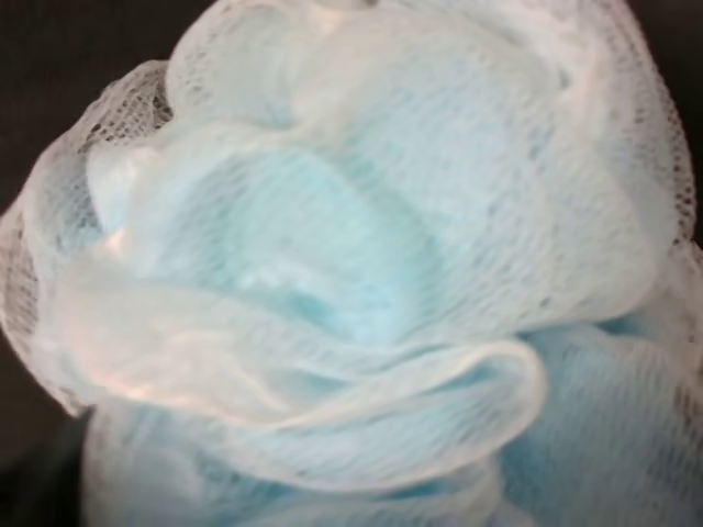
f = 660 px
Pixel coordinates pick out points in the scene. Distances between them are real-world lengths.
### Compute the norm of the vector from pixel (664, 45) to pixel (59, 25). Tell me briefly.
It's about 15.4 centimeters.

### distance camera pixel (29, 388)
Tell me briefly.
Somewhere near 18.9 centimeters.

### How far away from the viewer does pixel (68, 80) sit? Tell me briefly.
The camera is 17.6 centimeters from pixel (68, 80).

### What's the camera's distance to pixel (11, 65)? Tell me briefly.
About 17.7 centimeters from the camera.

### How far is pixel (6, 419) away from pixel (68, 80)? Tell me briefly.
Straight line: 9.7 centimeters.

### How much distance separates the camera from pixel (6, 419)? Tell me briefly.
Pixel (6, 419) sits about 19.1 centimeters away.

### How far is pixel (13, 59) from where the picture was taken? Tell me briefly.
Roughly 17.7 centimeters.

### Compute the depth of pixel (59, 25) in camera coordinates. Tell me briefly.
The depth is 17.5 centimeters.

